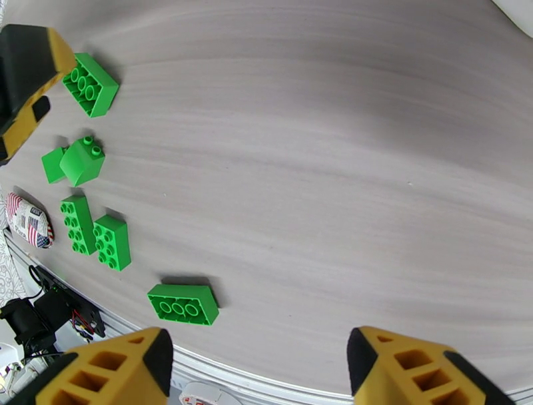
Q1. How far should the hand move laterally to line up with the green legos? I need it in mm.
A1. left by 73 millimetres

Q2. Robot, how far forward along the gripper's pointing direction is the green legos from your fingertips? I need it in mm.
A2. ~109 millimetres

